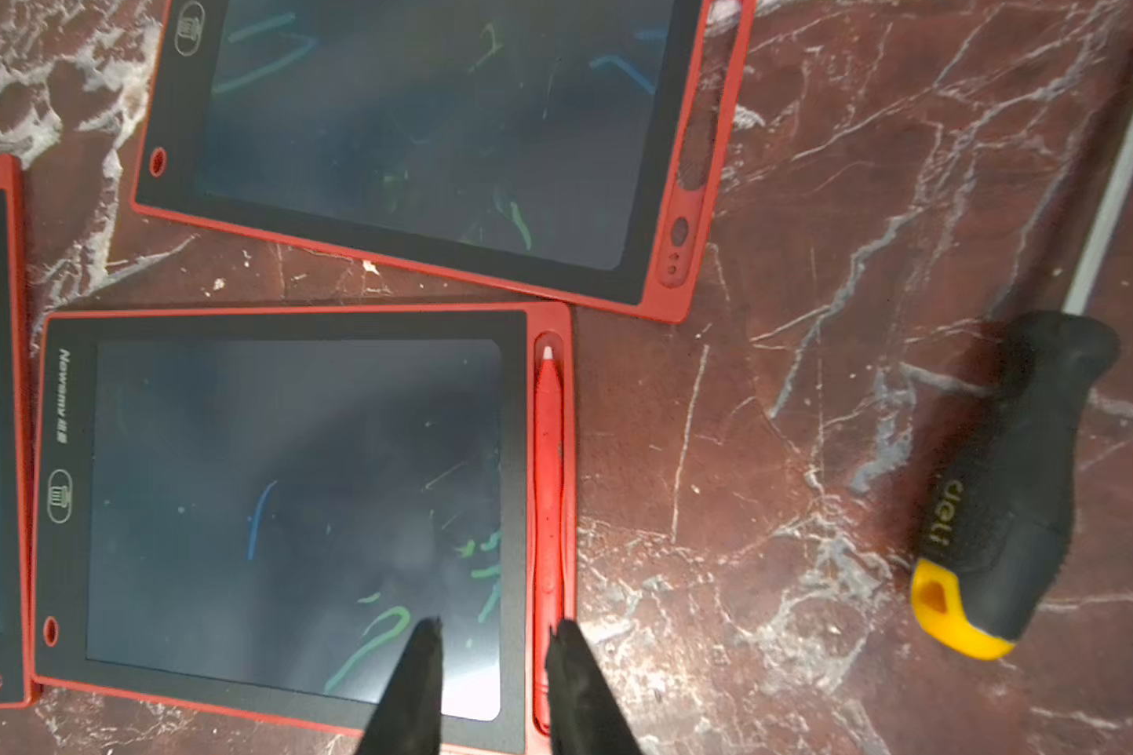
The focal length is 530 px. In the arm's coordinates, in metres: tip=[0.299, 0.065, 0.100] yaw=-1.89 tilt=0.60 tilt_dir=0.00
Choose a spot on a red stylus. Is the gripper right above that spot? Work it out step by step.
Red stylus: pixel (548, 485)
Where the gripper would land: (548, 533)
Offset right in the image ≈ 0.000 m
Offset up in the image ≈ 0.015 m
Image right, in the arm's axes = (cos(yaw), sin(yaw)) = (cos(-1.89), sin(-1.89)) = (-0.314, -0.949)
Image up, in the arm's axes = (-sin(yaw), cos(yaw)) = (0.949, -0.314)
Move = offset right × image right + offset up × image up = 0.000 × (-0.314, -0.949) + 0.015 × (0.949, -0.314) = (0.014, -0.005) m
New position = tip + move = (0.299, 0.065) + (0.014, -0.005) = (0.313, 0.060) m
Distance to move = √(0.014² + (-0.005)²) = 0.015 m
Lined up (within 0.02 m)? 0.015 < 0.02, so yes
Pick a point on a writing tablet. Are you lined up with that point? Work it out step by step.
Writing tablet: pixel (289, 517)
Where the gripper would land: (548, 533)
Offset right in the image ≈ -0.098 m
Offset up in the image ≈ 0.000 m
Image right, in the arm's axes = (cos(yaw), sin(yaw)) = (cos(-1.89), sin(-1.89)) = (-0.314, -0.949)
Image up, in the arm's axes = (-sin(yaw), cos(yaw)) = (0.949, -0.314)
Move = offset right × image right + offset up × image up = -0.098 × (-0.314, -0.949) + 0.000 × (0.949, -0.314) = (0.031, 0.093) m
New position = tip + move = (0.299, 0.065) + (0.031, 0.093) = (0.330, 0.158) m
Distance to move = √(0.031² + 0.093²) = 0.098 m
Lined up (within 0.02 m)? 0.098 ≥ 0.02, so no
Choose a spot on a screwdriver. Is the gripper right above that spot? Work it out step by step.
Screwdriver: pixel (1006, 485)
Where the gripper would land: (548, 533)
Offset right in the image ≈ 0.120 m
Offset up in the image ≈ 0.022 m
Image right, in the arm's axes = (cos(yaw), sin(yaw)) = (cos(-1.89), sin(-1.89)) = (-0.314, -0.949)
Image up, in the arm's axes = (-sin(yaw), cos(yaw)) = (0.949, -0.314)
Move = offset right × image right + offset up × image up = 0.120 × (-0.314, -0.949) + 0.022 × (0.949, -0.314) = (-0.017, -0.121) m
New position = tip + move = (0.299, 0.065) + (-0.017, -0.121) = (0.282, -0.056) m
Distance to move = √((-0.017)² + (-0.121)²) = 0.122 m
Lined up (within 0.02 m)? 0.122 ≥ 0.02, so no
